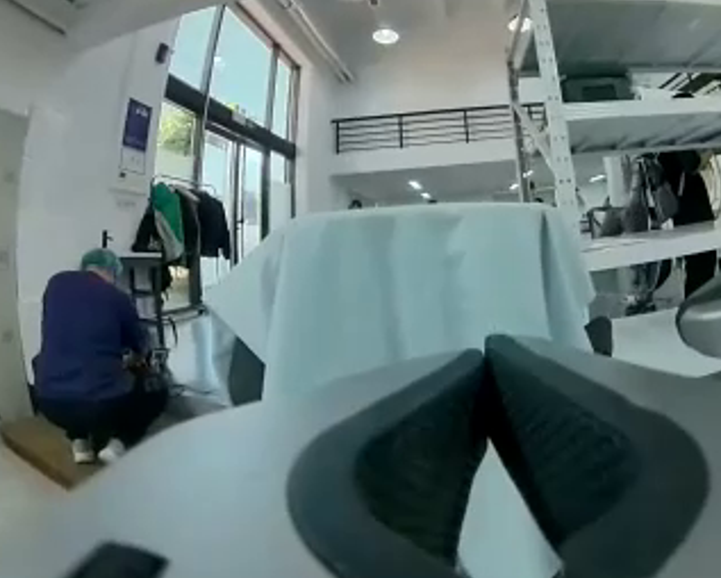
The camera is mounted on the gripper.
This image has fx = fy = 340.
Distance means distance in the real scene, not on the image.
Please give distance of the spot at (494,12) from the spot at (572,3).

690.8 centimetres

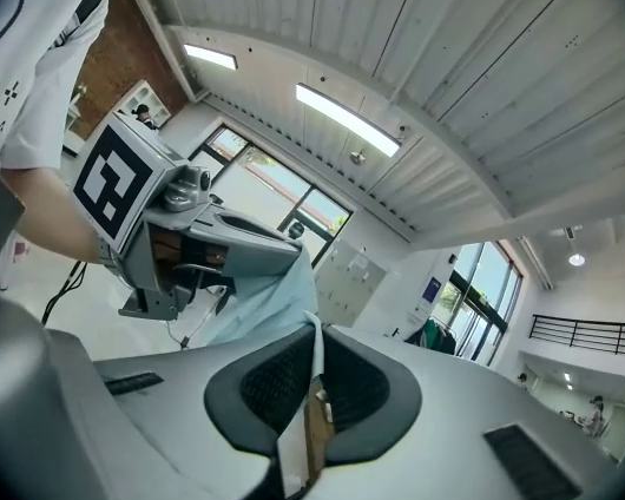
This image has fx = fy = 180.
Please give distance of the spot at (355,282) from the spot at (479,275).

364.7 centimetres

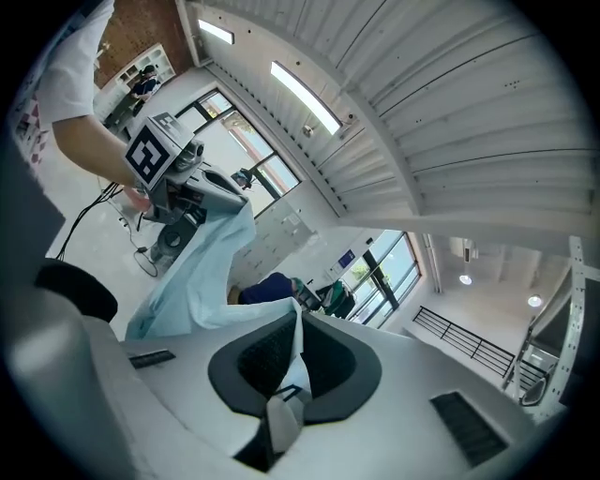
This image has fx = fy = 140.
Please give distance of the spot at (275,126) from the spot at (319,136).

118.9 centimetres

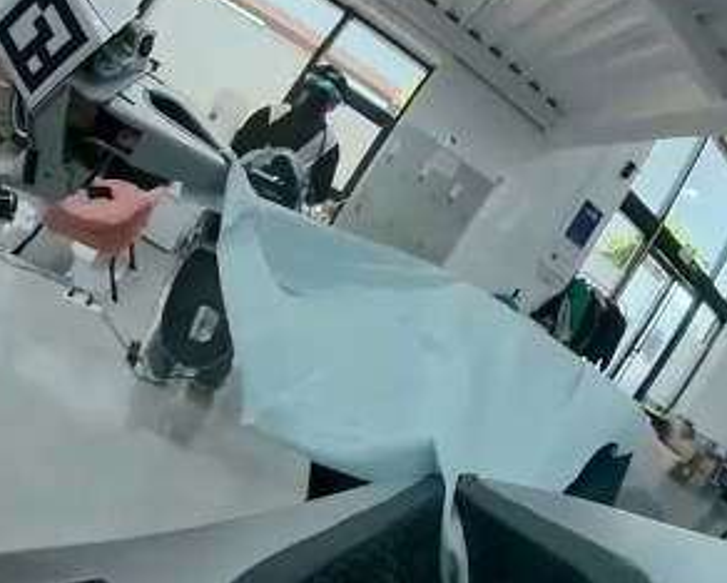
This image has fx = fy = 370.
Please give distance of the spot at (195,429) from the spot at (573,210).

363.6 centimetres

